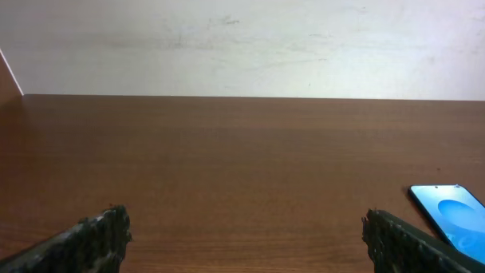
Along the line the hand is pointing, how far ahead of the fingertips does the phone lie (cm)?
14.5
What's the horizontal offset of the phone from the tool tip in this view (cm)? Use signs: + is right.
24.8
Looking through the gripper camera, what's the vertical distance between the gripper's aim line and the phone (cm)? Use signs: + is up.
-15.6
